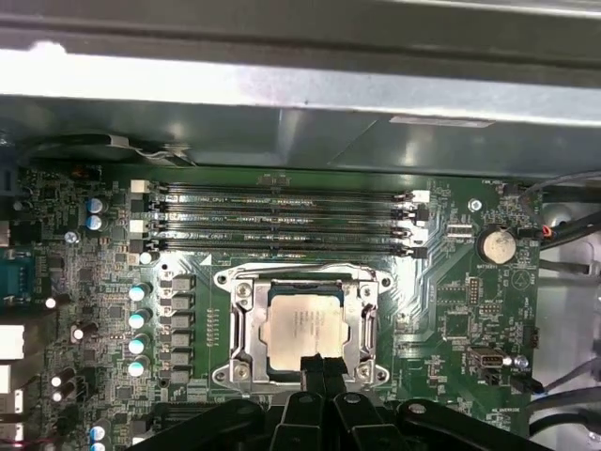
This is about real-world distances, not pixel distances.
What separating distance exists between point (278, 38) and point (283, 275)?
0.535 feet

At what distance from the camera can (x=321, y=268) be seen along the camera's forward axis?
215mm

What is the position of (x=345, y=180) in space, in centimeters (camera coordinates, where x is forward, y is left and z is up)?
(21.5, -2.6, 2.8)

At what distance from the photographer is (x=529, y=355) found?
9.07 inches

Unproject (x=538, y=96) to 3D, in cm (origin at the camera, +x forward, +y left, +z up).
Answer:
(6.6, -4.3, 2.4)

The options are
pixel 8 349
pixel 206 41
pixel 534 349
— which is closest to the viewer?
pixel 206 41

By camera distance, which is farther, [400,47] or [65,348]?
[65,348]

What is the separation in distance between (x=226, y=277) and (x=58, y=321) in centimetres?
9.7

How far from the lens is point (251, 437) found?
0.331 feet

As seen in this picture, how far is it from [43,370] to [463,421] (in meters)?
0.218

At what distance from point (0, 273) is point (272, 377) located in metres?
0.156

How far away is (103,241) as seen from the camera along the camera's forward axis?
0.206 metres

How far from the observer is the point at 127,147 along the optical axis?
0.168 meters

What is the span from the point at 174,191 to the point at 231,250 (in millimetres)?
46

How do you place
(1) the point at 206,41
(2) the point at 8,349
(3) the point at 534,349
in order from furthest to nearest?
(3) the point at 534,349 → (2) the point at 8,349 → (1) the point at 206,41

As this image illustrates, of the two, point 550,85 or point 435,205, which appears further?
point 435,205

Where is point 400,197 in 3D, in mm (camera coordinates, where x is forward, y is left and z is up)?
(214, -58, 19)

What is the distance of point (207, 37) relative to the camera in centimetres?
6.0

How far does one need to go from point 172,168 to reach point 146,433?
0.479 ft

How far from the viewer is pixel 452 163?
7.05 inches

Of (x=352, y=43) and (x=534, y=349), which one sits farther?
(x=534, y=349)

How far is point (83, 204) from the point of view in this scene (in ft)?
0.676

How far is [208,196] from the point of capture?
0.210 meters
